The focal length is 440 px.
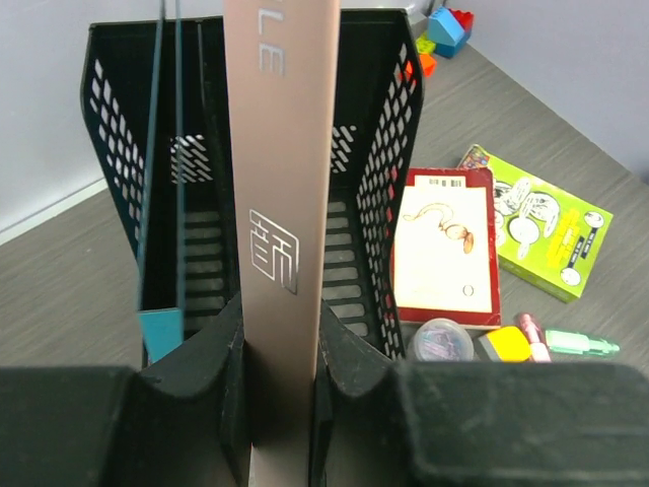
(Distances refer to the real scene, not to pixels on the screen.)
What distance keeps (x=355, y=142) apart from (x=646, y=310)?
1.359 ft

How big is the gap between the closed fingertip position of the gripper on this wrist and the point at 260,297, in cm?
5.3

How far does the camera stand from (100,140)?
32.9cm

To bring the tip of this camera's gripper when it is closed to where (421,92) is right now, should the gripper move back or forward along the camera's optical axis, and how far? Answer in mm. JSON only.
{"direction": "forward", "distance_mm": 181}

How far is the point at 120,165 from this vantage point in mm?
372

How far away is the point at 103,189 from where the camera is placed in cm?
56.7

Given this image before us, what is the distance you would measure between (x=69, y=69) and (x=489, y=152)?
0.556m

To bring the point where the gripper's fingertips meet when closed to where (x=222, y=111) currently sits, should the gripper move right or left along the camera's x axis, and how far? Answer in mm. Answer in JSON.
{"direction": "left", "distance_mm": 82}

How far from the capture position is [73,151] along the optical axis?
52.5 cm

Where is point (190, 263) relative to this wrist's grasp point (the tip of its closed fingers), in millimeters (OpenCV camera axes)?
(-150, 6, 383)

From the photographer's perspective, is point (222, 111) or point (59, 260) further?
point (59, 260)

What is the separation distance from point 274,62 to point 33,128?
52.0cm

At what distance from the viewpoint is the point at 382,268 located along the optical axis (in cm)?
47.7

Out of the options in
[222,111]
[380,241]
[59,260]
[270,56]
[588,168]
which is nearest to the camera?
[270,56]

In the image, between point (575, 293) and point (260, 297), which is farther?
point (575, 293)

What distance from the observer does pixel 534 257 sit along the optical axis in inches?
22.06

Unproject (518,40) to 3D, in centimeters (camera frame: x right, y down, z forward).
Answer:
(29.8, -31.4, 70.2)

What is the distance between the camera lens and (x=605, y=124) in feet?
2.200

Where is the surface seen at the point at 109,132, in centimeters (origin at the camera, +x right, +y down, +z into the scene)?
(-17.8, -9.2, 34.5)

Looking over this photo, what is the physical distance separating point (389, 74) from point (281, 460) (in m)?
0.354

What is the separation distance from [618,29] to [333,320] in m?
0.692

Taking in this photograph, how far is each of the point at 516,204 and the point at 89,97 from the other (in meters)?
0.510

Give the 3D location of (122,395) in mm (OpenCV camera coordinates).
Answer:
(-18, 13, 37)

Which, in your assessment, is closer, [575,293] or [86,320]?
[86,320]

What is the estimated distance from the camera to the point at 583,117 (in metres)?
0.687

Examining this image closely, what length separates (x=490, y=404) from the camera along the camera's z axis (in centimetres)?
3.4

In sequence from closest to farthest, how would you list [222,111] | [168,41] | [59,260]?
[168,41] < [222,111] < [59,260]
